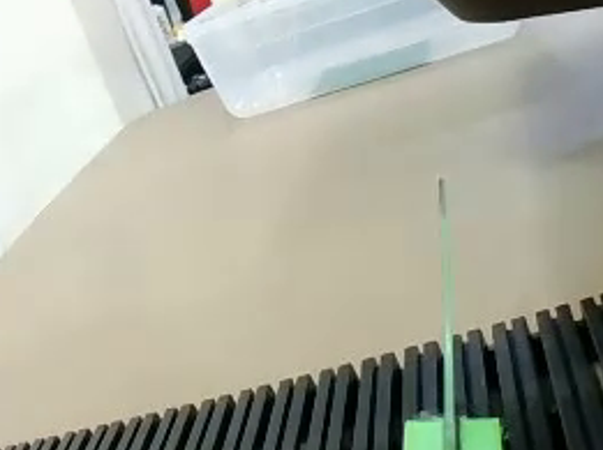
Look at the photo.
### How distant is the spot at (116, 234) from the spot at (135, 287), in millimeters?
Straight line: 119 mm.

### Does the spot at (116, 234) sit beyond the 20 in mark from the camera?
Yes.

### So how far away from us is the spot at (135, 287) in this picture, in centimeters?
It's 50.2 cm away.

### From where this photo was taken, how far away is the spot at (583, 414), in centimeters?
I'd say 21.9 cm.

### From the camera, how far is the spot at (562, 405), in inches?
8.9 in, roughly.

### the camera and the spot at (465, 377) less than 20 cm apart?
No.

